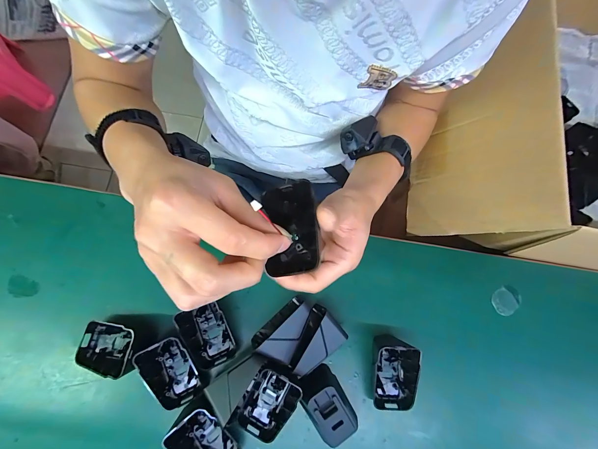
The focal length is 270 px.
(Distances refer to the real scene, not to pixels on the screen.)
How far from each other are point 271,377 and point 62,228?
0.30m

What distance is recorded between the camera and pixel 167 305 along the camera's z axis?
31.4 centimetres

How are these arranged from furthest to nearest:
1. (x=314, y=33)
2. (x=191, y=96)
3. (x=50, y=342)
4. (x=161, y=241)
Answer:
(x=191, y=96) → (x=50, y=342) → (x=314, y=33) → (x=161, y=241)

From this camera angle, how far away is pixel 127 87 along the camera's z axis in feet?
1.09

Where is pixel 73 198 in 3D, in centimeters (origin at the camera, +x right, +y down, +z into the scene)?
(-27.7, -3.2, 33.5)

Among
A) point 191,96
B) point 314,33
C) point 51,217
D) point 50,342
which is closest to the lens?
point 314,33

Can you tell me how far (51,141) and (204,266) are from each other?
1332 millimetres

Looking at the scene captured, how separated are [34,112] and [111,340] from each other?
4.209 ft

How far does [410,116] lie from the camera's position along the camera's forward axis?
0.37 meters

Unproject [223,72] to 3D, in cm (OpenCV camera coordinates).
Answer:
(-8.2, -16.4, 29.5)

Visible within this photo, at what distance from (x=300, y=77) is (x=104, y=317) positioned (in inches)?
13.11

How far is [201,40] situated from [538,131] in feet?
1.26

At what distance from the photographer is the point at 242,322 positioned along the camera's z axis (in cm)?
32.1

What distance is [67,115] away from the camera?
112.7 cm

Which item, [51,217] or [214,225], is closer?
[214,225]

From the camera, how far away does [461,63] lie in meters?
0.29

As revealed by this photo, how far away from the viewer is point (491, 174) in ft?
1.12

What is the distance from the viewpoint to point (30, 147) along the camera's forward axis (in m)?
0.96

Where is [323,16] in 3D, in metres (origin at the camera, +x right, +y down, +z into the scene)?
(0.022, -0.182, 0.240)

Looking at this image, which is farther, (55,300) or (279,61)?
(55,300)

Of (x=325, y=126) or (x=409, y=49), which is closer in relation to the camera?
(x=409, y=49)

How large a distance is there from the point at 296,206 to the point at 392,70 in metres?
0.20

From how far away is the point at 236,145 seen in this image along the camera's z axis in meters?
0.43
